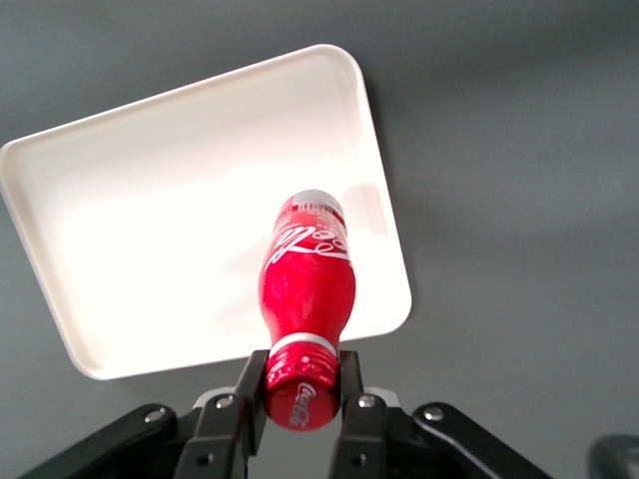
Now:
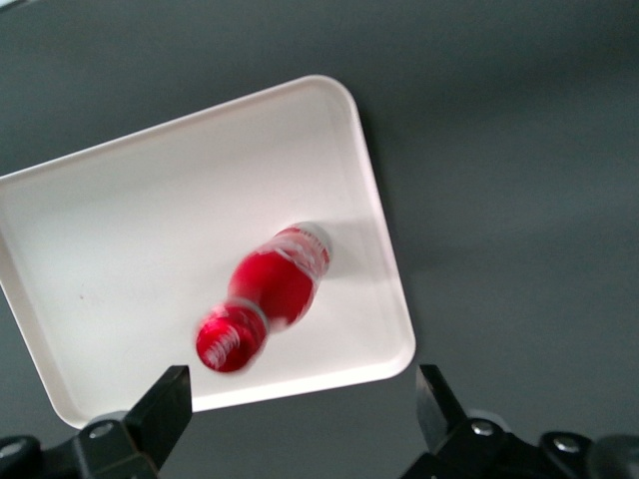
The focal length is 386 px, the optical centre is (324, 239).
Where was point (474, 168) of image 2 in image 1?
[472, 136]
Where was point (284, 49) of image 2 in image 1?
[295, 18]
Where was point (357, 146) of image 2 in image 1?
[362, 113]
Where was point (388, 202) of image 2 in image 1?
[390, 167]
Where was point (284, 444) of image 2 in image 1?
hidden
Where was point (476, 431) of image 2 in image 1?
on the gripper
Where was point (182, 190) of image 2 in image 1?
[195, 152]
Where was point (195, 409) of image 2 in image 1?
[203, 361]
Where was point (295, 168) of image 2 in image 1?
[302, 133]
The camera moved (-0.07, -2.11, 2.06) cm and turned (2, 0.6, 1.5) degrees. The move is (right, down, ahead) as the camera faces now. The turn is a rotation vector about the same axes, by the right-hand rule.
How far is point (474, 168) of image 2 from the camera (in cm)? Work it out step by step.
Match in image 1: (472, 136)
Lens distortion: small
With the camera's turn undone = (472, 136) rotated by (-2, -0.6, -1.5) degrees = (464, 147)
Parallax in y = 147 - 168 = -21 px
Pixels from centre = 147 - 239 = -92 px
Depth = (focal length · move down - pixels from centre · move ahead) / parallax = (386 · (-2.11) - (-92) · 2.06) / (-21) = (-814.46 - (-189.52)) / (-21) = -624.94 / (-21) = 29.8 cm
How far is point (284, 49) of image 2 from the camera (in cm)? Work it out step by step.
Match in image 1: (295, 18)
Lens distortion: small
With the camera's turn undone = (295, 18) rotated by (-2, -0.6, -1.5) degrees = (286, 36)
Parallax in y = 36 - 49 = -13 px
Pixels from centre = 36 - 239 = -203 px
Depth = (focal length · move down - pixels from centre · move ahead) / parallax = (386 · (-2.11) - (-203) · 2.06) / (-13) = (-814.46 - (-418.18)) / (-13) = -396.28 / (-13) = 30.5 cm
